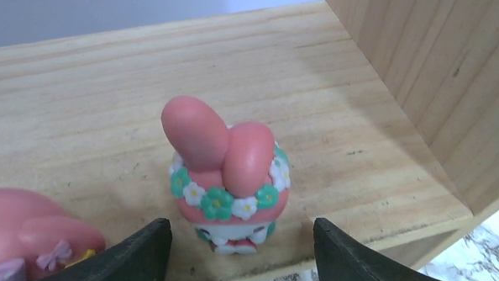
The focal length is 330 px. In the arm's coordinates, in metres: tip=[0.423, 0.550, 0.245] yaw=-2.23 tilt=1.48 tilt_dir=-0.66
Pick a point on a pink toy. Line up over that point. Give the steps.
Pink toy: pixel (228, 169)
Spot straight below the gripper: (240, 227)
Gap right in the picture ≈ -0.003 m
Gap up in the picture ≈ -0.006 m, after correcting for the viewing angle (in raw pixels, the point is above the landing spot)
Picture right, in the arm's axes = (cos(yaw), sin(yaw)) = (cos(-2.23), sin(-2.23)) = (-0.612, -0.790)
Picture up, in the arm's axes = (-sin(yaw), cos(yaw)) = (0.790, -0.612)
Move = gap right * picture right + gap up * picture up = -0.003 * (-0.612, -0.790) + (-0.006) * (0.790, -0.612) = (-0.003, 0.006) m
New position = tip + move = (0.423, 0.550) + (-0.003, 0.006) = (0.420, 0.556) m
Distance to move = sqrt((-0.003)^2 + 0.006^2) = 0.007 m
Lined up to begin with (within 0.02 m)? 0.007 < 0.02, so yes
